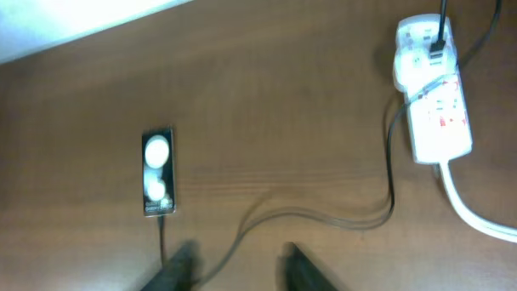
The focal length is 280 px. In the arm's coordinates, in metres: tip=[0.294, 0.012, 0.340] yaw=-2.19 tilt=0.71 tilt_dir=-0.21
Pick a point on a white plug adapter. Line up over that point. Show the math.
White plug adapter: pixel (440, 133)
Going straight down, the gripper lands at: (318, 221)
Offset right in the image ~ 0.168 m
Offset up in the image ~ 0.118 m
Image right, in the arm's axes = (cos(yaw), sin(yaw)) = (cos(-2.19), sin(-2.19)) = (-0.580, -0.814)
Image up, in the arm's axes = (-sin(yaw), cos(yaw)) = (0.814, -0.580)
Move = offset right * image right + offset up * image up = 0.168 * (-0.580, -0.814) + 0.118 * (0.814, -0.580) = (-0.001, -0.205) m
Target = tip + move = (0.294, 0.012) + (-0.001, -0.205) = (0.293, -0.193) m
Length of the move = sqrt((-0.001)**2 + (-0.205)**2) = 0.205 m
Lined up to begin with (within 0.02 m)? 0.205 >= 0.02, so no
